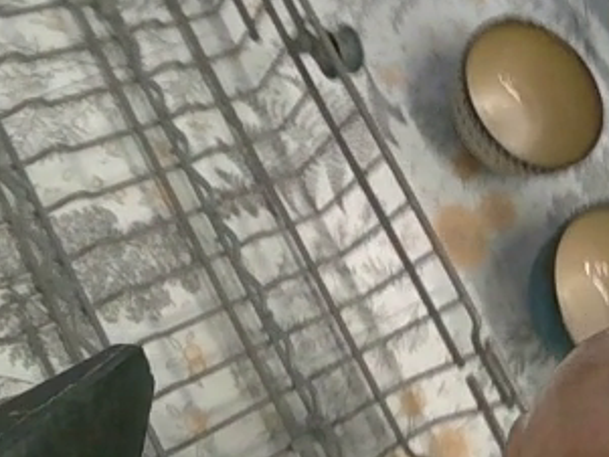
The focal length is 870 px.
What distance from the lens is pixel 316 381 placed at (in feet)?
1.680

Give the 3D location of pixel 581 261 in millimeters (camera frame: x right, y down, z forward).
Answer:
(190, 23, 576)

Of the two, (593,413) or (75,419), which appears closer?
(75,419)

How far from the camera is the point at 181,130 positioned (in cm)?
53.3

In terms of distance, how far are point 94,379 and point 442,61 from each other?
53.2cm

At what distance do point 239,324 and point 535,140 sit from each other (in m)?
0.253

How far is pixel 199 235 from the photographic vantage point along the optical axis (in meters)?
0.516

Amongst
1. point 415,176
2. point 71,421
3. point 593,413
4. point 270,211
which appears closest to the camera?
point 71,421

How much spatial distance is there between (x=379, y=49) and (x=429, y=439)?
26.8 centimetres

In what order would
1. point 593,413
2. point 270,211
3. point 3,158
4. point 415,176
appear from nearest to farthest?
point 593,413, point 3,158, point 270,211, point 415,176

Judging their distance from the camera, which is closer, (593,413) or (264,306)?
(593,413)

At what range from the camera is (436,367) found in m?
0.503

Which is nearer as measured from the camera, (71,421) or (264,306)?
(71,421)

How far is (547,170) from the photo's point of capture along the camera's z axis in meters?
0.551

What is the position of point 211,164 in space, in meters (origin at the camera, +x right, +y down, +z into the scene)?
(-0.054, -0.038, 0.534)

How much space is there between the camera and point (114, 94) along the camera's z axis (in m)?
0.524

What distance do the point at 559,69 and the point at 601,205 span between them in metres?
0.107

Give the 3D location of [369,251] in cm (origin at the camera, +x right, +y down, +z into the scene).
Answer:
(4.3, 1.5, 55.2)

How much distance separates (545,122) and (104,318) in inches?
12.83

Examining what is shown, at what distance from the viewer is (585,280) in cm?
58.2

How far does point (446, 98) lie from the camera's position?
24.17 inches

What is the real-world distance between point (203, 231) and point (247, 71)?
113 millimetres

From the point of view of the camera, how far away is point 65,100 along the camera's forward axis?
509 mm
